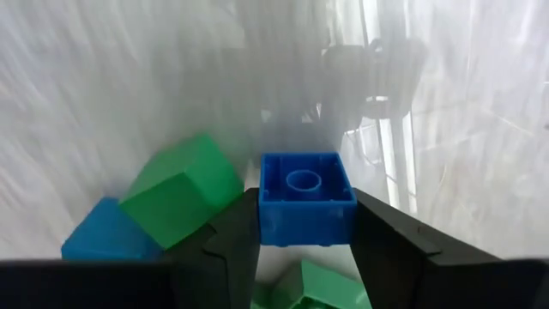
Prompt: Robot, how far up or down in your own frame do you need to shift to line up with the blue square block located at column 306, row 197, in cm?
Response: up: 0.9cm

Prompt: Robot, how far up or down in your own frame do you need to shift to line up with the light blue block located at column 101, row 232, in cm?
Response: down: 1.2cm

Prompt: Robot, how far up or down in your own frame do you need to shift to line up with the green block located at column 183, row 199, in cm?
Response: up: 0.9cm

Prompt: In order to align with the green block located at column 183, row 199, should the arm translate left or right?
Response: left

Prompt: Looking at the image, how far left or right of the fingertips is the light blue block located at column 101, row 232, in cm?
Response: left: 7.9cm

Prompt: Please report the distance between the lens and the light blue block located at column 101, row 232. (Unit: cm)
Response: 11.0cm

